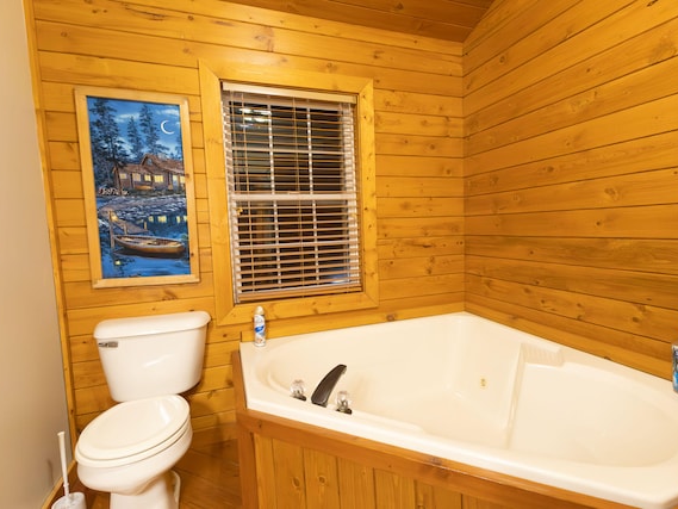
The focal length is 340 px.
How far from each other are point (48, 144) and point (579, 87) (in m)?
2.46

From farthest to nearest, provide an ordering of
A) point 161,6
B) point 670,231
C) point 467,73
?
point 467,73
point 161,6
point 670,231

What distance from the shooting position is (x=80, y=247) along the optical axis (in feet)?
5.50

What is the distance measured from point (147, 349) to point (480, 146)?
216 cm

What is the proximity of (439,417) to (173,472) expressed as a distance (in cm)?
140

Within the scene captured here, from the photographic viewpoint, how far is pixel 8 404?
1267 millimetres

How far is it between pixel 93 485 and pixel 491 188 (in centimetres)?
230

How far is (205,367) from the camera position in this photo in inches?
73.3

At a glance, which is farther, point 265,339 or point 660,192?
point 265,339

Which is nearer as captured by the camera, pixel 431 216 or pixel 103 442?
pixel 103 442

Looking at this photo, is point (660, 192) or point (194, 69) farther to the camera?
point (194, 69)

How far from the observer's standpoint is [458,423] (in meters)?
1.76

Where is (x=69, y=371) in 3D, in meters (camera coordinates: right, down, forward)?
(-1.33, 0.58, 1.69)

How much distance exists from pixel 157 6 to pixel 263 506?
2.25 metres

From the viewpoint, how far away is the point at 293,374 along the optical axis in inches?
69.4

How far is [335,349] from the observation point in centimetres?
192

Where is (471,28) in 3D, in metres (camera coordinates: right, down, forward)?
(0.83, -1.43, 2.09)

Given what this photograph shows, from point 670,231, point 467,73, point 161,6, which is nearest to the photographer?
point 670,231

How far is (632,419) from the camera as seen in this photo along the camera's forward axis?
120 centimetres

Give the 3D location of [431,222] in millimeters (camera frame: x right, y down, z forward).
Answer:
(617, -213, 2205)

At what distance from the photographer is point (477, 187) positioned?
213 centimetres

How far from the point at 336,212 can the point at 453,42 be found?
4.45 feet

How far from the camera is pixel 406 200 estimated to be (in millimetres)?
2131
